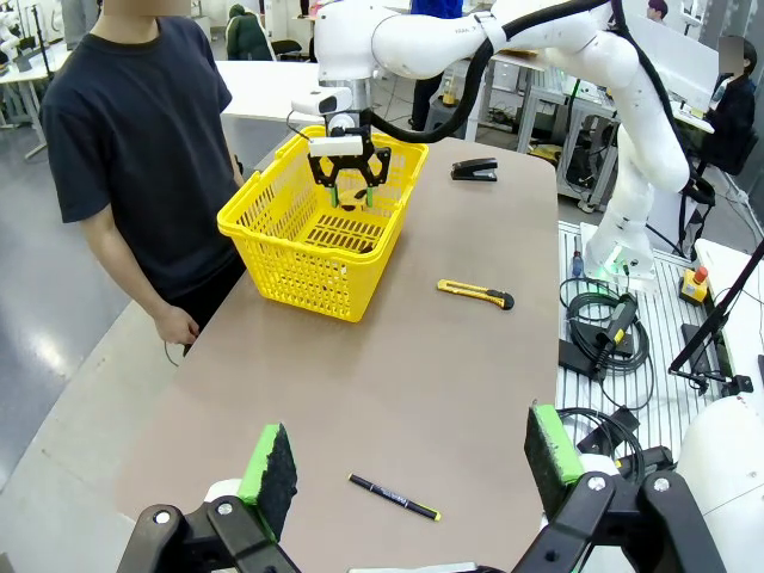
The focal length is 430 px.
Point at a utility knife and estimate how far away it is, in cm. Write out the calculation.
Pixel: (475, 293)
Opposite edges: (439, 281), (514, 303)
Size in the image = √((514 - 439)² + (303 - 281)²) = 78 px
Actual size ≈ 14.4 cm
Depth = focal length × actual size / size in the image = 430 × 14.4 / 78 = 79.4 cm
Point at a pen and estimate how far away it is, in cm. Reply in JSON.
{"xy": [394, 497], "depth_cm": 52.6}
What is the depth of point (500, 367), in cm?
68.0
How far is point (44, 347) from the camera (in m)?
1.690
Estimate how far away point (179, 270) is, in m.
0.848
